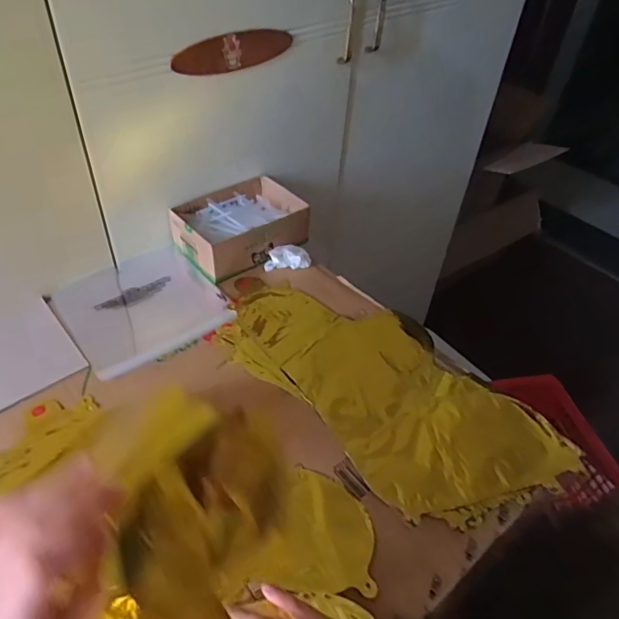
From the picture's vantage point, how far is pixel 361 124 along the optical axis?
1353mm

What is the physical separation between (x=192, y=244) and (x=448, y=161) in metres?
0.86

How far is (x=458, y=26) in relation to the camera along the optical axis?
1.13m

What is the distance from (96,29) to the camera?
60.4 centimetres

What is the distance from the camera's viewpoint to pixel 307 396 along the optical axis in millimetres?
586

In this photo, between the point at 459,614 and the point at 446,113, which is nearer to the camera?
the point at 459,614

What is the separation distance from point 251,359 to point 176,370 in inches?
3.68

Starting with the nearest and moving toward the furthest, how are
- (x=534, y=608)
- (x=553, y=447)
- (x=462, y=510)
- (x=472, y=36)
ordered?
(x=462, y=510)
(x=553, y=447)
(x=534, y=608)
(x=472, y=36)

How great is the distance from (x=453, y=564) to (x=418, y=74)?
113.5cm

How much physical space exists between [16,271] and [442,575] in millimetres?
601

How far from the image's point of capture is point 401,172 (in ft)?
4.54

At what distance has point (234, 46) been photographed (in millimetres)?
656

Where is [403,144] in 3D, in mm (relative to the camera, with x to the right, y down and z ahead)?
(250, -449, 1351)

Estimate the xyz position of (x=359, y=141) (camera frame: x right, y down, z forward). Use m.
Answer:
(0.136, -0.467, 1.367)

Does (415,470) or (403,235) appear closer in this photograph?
(415,470)

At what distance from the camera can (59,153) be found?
0.63 meters

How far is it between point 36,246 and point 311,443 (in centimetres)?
44.1

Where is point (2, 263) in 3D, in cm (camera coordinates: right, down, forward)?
(-40.1, -6.1, 60.9)

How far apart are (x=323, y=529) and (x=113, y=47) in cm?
63.8

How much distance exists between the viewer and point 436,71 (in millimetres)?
1222

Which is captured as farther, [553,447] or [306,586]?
[553,447]

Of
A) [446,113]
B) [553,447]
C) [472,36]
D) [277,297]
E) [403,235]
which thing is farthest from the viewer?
[403,235]

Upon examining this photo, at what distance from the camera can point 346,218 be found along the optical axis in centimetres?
146.5
